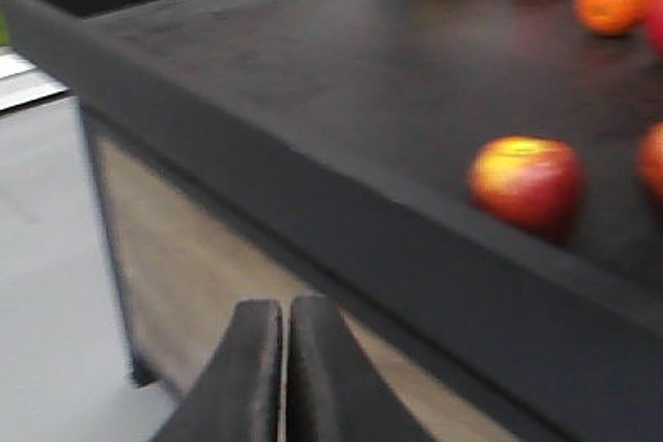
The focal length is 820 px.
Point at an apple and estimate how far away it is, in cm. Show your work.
Location: (527, 180)
Opposite edges: (475, 159), (580, 201)
Span in the image = sqrt((580 - 475)^2 + (201 - 159)^2) = 113 px
Physical span: about 8.0 cm
Depth = focal length * physical span / span in the image = 820 * 8.0 / 113 = 58.1 cm
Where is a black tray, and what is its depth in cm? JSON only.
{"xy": [288, 50], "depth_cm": 96.2}
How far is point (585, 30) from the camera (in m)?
0.935
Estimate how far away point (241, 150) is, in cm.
72.7
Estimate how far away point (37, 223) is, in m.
2.199
